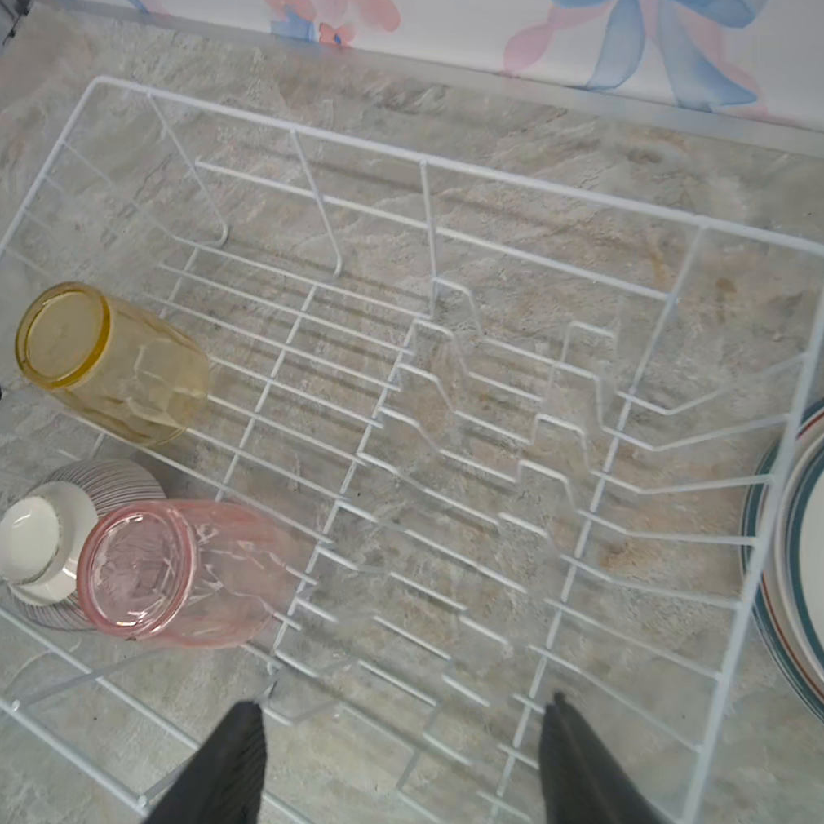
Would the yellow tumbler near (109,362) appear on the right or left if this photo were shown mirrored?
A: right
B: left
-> A
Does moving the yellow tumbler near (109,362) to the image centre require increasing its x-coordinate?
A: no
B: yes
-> B
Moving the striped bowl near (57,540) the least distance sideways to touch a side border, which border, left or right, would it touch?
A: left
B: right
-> A
